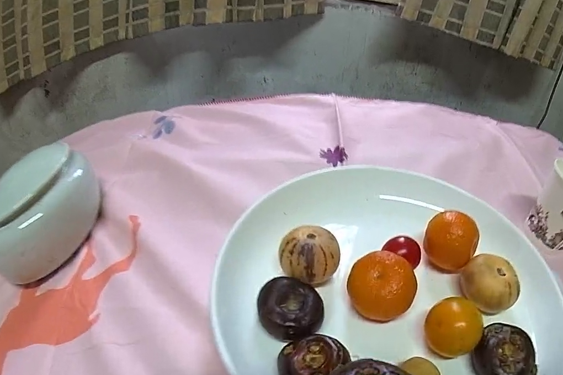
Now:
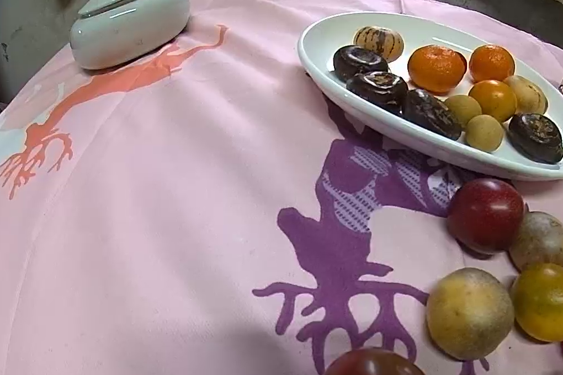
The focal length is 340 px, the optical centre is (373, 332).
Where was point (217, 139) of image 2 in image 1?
out of view
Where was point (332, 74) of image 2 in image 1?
[261, 327]
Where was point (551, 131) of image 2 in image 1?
[522, 357]
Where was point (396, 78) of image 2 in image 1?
[332, 349]
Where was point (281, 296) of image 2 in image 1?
out of view
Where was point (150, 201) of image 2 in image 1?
out of view
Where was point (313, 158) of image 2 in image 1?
out of view
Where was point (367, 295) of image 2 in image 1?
out of view
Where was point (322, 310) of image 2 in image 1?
out of view
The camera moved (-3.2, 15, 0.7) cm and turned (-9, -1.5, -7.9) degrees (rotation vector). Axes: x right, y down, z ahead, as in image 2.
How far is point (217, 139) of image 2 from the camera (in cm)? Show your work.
Same point in image 1: out of view, so can't triangulate
Estimated depth ~ 16.8 cm
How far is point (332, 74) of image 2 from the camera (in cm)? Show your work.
Same point in image 1: (261, 327)
Lens distortion: too large to triangulate
Estimated depth ~ 20.0 cm
